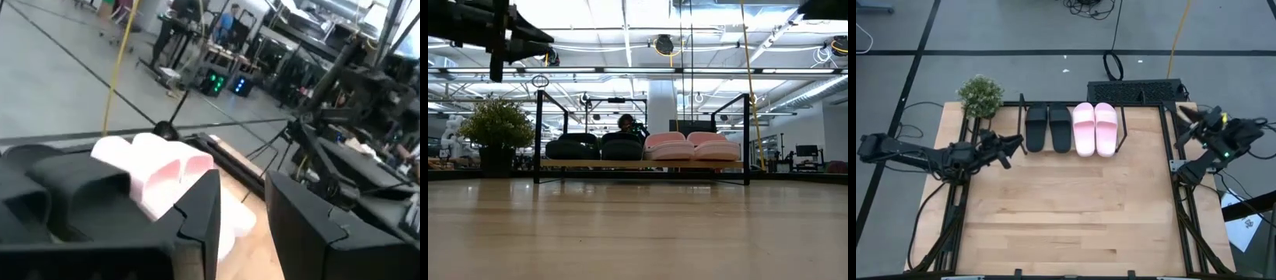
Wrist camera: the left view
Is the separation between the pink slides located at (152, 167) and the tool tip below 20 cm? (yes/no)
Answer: no
